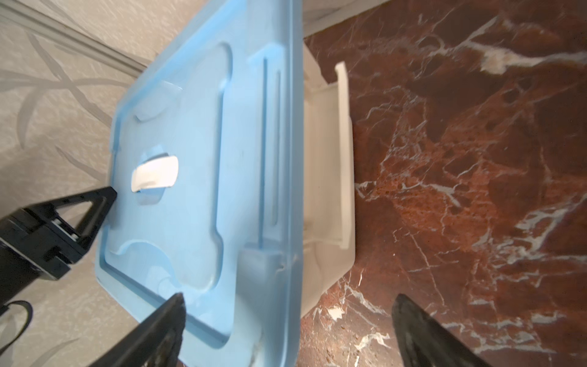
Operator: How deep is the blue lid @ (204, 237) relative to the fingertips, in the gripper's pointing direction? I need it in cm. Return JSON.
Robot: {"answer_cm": 4.2}
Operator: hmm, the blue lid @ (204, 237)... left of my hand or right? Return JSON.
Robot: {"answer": "left"}
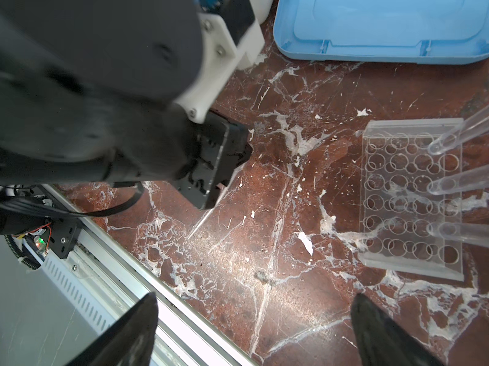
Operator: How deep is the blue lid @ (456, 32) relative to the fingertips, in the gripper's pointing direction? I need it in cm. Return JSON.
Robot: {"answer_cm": 19.7}
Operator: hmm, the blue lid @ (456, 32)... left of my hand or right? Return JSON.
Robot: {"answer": "right"}
